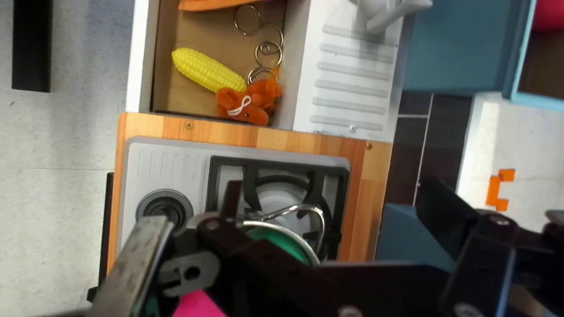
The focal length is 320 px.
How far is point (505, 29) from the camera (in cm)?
18.9
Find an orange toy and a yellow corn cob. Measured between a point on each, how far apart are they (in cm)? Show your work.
Orange toy: at (247, 106), depth ≈ 33.9 cm
Yellow corn cob: at (196, 65), depth ≈ 34.4 cm
Offset across the image ≈ 7.1 cm
Depth offset = 34.4 - 33.9 = 0.5 cm
Total distance = sqrt(offset across the image^2 + depth offset^2) = sqrt(7.1^2 + 0.5^2) = 7.1 cm
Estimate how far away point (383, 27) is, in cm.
28.5
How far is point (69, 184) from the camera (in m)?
0.763
